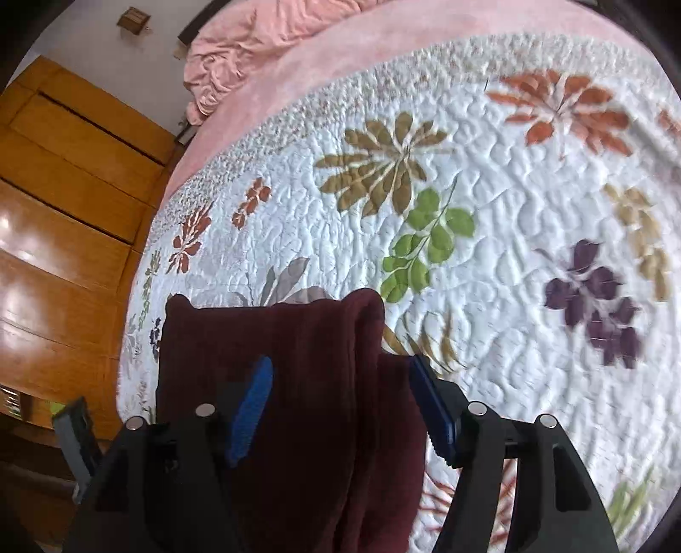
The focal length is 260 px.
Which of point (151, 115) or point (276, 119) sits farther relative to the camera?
point (151, 115)

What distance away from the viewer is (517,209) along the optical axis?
0.489 ft

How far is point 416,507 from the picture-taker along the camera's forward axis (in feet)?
0.403

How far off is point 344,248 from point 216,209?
0.970 feet

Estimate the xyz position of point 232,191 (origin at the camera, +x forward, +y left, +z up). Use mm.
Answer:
(382, 178, 163)

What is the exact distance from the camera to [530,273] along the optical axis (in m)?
0.136

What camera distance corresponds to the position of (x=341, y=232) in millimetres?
230

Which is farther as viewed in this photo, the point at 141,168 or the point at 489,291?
the point at 141,168

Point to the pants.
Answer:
[288,383]

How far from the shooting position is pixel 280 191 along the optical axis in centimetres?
29.8

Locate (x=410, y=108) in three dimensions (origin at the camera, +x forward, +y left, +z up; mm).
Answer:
(230, -78, 202)

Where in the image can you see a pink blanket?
[263,51]

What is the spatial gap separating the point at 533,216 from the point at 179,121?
2.058 m

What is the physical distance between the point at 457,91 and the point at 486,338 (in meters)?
0.258

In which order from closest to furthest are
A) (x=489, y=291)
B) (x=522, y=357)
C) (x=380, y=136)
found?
(x=522, y=357), (x=489, y=291), (x=380, y=136)

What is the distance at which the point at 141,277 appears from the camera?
1.933 feet

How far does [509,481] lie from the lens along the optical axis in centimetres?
10.1

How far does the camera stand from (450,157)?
0.620ft

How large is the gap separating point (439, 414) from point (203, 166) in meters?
0.704
